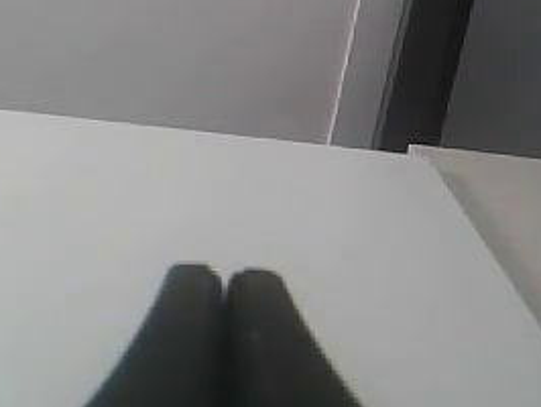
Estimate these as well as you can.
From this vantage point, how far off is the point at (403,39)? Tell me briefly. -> Depth: 1193 mm.
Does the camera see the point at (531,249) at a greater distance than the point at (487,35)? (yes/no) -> no
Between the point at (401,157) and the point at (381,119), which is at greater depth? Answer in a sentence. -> The point at (381,119) is further away.
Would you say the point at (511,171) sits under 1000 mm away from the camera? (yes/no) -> yes
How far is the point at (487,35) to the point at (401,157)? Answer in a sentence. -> It's about 389 mm.
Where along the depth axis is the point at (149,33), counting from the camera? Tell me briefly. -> Approximately 1149 mm.
